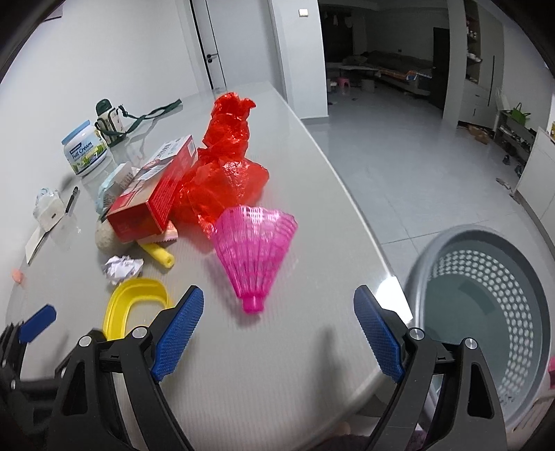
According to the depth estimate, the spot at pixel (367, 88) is 118.2 inches from the camera.
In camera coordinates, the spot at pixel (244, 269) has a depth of 5.8 inches.
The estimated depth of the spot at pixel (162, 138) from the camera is 17.7 inches.
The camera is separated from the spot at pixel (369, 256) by 6.5 inches.
